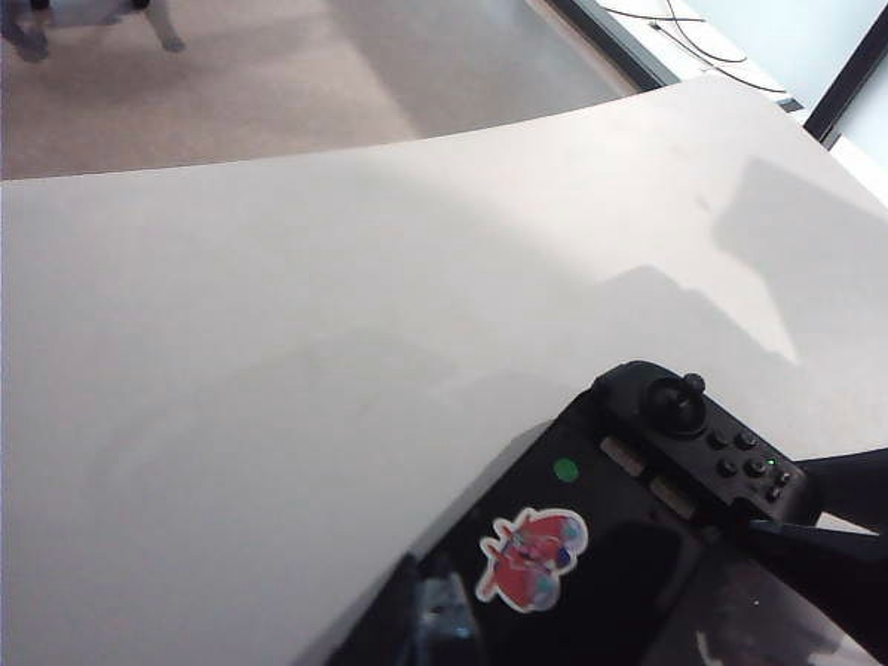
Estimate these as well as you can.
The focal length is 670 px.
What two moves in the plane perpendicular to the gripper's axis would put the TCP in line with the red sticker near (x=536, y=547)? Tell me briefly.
Go 1.1 inches right and 4.9 inches down.
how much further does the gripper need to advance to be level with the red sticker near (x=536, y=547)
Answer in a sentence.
The fingertips would draw even with the red sticker near (x=536, y=547) after a forward move of 4.6 inches.
